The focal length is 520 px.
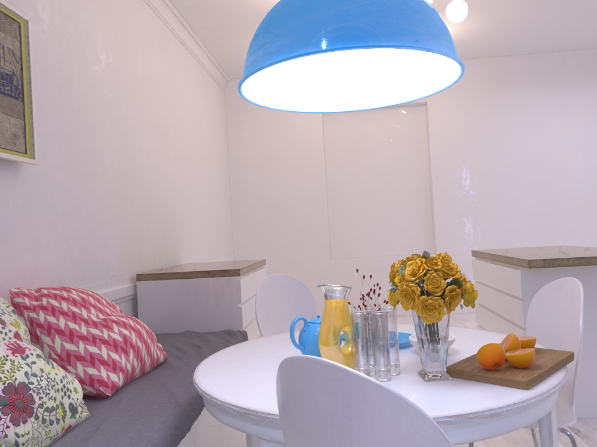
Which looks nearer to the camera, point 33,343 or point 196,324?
point 33,343

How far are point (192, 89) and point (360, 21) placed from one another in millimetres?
4039

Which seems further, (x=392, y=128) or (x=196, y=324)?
(x=392, y=128)

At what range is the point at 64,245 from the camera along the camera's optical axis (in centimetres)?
249

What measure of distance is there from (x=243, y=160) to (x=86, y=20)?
3.41 meters

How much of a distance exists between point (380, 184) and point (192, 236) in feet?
8.43

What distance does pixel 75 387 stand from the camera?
160 cm

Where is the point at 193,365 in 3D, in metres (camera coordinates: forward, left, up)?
(2.26, 0.46, -0.62)

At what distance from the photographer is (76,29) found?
273 cm

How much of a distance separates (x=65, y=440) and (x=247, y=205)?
15.7 feet

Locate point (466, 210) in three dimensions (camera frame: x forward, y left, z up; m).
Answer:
(5.96, -1.93, 0.15)

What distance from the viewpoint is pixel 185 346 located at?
8.88 ft

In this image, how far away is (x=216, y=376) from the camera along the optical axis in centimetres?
154

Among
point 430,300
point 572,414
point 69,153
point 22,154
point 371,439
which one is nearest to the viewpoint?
point 371,439

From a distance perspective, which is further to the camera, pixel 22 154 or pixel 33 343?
pixel 22 154

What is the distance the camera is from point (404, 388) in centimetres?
133

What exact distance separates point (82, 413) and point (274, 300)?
3.66 feet

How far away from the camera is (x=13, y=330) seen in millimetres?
1550

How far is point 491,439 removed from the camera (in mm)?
2482

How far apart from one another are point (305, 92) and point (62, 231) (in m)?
1.54

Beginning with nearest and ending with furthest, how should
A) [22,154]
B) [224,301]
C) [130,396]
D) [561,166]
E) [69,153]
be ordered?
[130,396] < [22,154] < [69,153] < [224,301] < [561,166]

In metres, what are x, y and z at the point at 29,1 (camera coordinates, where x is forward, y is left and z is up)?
(2.32, 1.21, 1.00)

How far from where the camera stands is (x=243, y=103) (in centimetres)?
621
